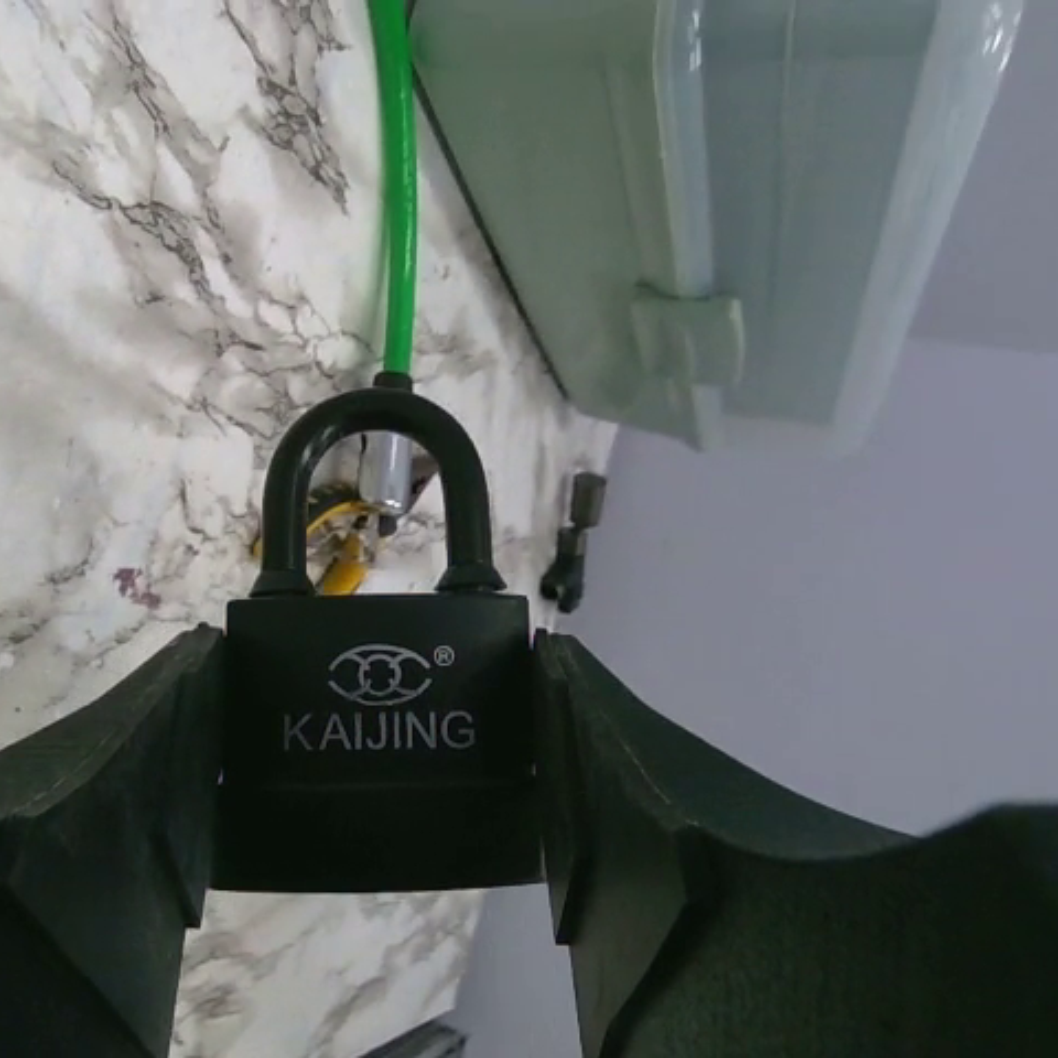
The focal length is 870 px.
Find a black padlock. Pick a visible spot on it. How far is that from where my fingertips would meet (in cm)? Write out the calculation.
Where the fingertips would meet: at (380, 649), depth ≈ 14.9 cm
Black padlock: at (375, 759), depth ≈ 13.4 cm
Forward = object depth − fingertip depth = 13.4 − 14.9 = -1.5 cm
Right of the fingertips ≈ 0.0 cm
Down from the fingertips ≈ 1.5 cm
Straight-line distance = √(forward² + right² + down²) = √((-1.5)² + 0.0² + 1.5²) = 2.1 cm
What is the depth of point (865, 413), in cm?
55.2
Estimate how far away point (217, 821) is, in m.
0.133
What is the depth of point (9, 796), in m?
0.077
